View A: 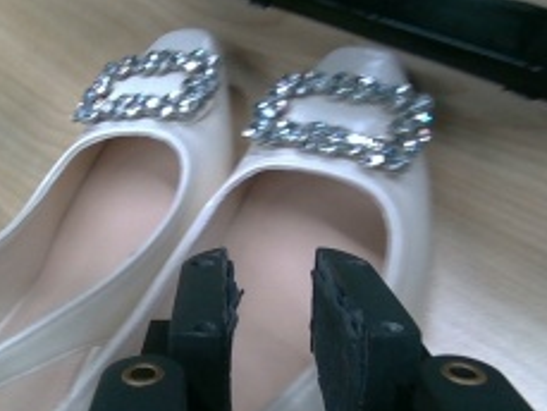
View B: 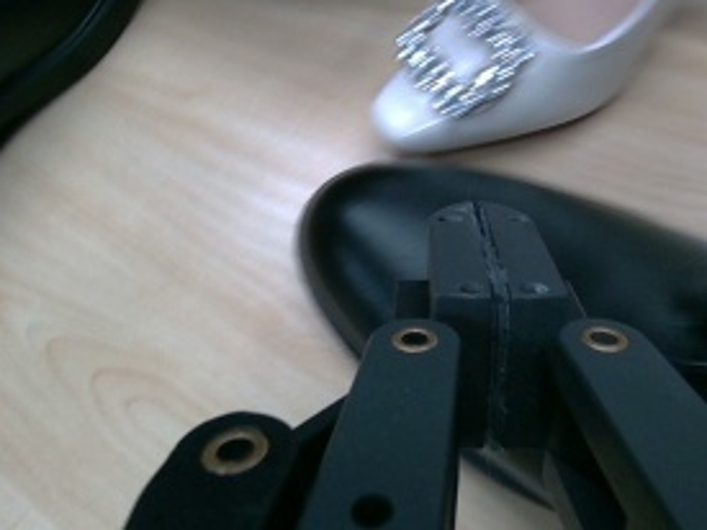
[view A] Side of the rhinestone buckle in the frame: right.
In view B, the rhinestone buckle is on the right.
